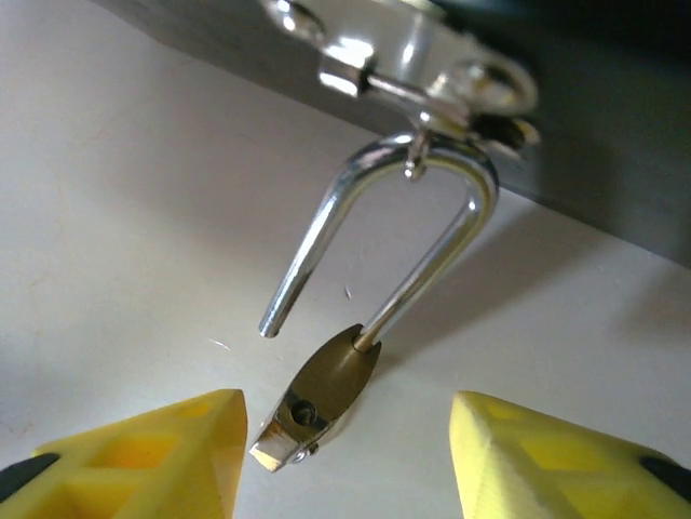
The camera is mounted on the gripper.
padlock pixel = column 325, row 383
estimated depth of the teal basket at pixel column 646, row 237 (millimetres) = no teal basket in view
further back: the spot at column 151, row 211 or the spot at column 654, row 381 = spot at column 151, row 211
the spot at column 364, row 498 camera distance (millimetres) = 115
